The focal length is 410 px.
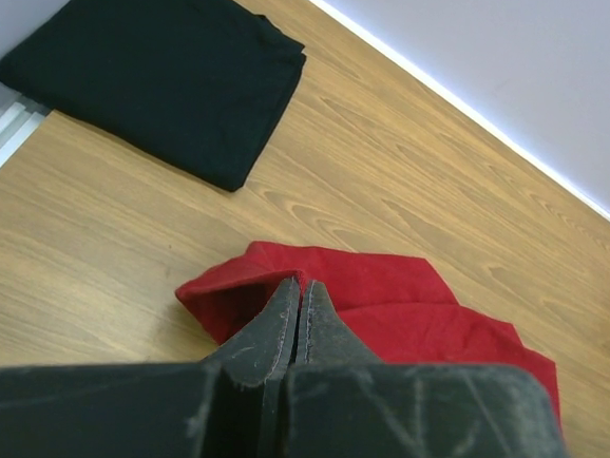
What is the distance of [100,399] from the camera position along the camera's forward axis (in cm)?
3.3

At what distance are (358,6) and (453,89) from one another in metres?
0.194

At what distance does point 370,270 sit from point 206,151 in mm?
231

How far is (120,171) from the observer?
418mm

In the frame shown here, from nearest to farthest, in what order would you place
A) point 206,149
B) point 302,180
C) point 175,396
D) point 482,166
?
point 175,396, point 206,149, point 302,180, point 482,166

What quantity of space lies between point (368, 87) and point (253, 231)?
29.1cm

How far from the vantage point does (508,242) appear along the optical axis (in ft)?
1.981

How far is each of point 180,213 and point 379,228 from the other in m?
0.239

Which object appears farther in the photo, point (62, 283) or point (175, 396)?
point (62, 283)

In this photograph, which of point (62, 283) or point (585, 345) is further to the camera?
point (585, 345)

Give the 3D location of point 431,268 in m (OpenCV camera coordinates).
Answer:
(0.160, 0.050, 0.517)

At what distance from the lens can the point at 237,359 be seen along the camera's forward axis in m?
0.078

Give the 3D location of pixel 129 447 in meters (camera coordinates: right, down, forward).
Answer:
(-0.013, 0.016, 0.030)

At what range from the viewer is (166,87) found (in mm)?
445

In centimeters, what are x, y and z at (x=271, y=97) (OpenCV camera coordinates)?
(-3.9, -15.5, 49.6)

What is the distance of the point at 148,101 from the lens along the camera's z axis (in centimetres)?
43.2

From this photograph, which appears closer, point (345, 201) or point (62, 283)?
point (62, 283)

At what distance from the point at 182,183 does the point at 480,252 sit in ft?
1.342

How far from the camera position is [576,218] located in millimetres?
692

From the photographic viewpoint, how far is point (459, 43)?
23.47 inches

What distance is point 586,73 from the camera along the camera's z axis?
559mm

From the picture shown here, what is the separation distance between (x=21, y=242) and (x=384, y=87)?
1.606 feet

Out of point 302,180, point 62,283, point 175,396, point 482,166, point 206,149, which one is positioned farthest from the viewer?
point 482,166
